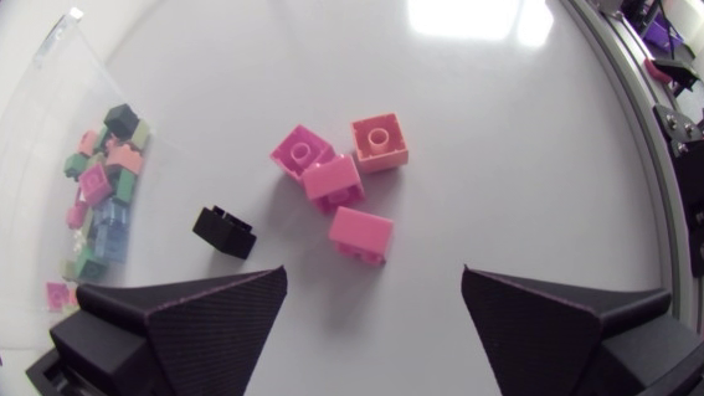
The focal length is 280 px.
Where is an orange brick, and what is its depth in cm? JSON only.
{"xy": [379, 140], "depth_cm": 18.4}
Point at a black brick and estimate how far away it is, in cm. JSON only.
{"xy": [224, 231], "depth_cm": 15.7}
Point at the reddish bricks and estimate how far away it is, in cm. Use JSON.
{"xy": [360, 232], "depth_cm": 14.9}
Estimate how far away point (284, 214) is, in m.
0.19
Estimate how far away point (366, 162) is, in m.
0.17
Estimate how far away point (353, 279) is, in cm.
17.2
